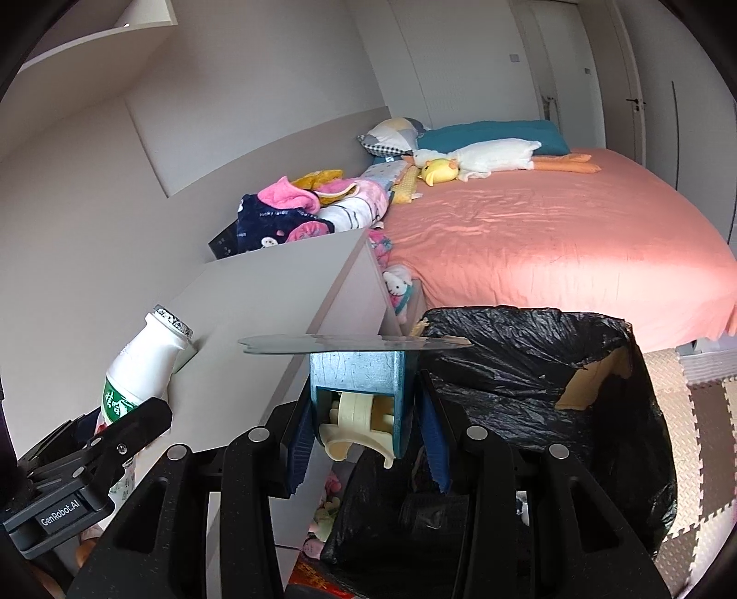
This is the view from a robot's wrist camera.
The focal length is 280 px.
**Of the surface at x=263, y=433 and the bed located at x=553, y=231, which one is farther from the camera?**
bed located at x=553, y=231

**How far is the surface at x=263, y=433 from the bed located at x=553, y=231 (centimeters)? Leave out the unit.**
101.6

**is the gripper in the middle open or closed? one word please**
closed

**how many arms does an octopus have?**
eight arms

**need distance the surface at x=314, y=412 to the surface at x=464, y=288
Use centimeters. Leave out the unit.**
80.5

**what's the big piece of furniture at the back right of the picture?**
a bed

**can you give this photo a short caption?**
A gripper holds a blue object near a black-lined bin in a bedroom.

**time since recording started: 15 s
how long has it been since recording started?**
15 seconds

